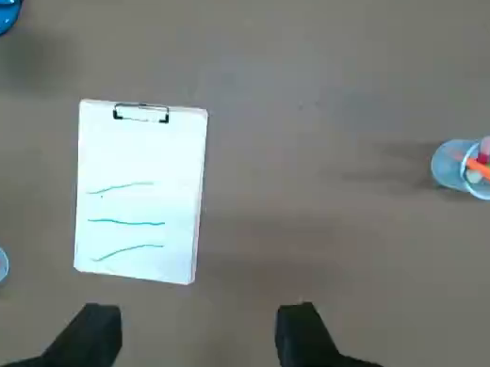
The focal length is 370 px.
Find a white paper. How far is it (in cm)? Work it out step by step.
Location: (140, 167)
Endpoints: (130, 275), (143, 122)
Apparent size = sqrt((143 - 130)^2 + (275 - 122)^2) = 154 px
True size: about 27.8 cm
Distance = focal length * true size / apparent size = 370 * 27.8 / 154 = 66.8 cm
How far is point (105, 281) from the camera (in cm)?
67.2
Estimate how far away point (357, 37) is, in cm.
57.8
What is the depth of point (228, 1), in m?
0.582
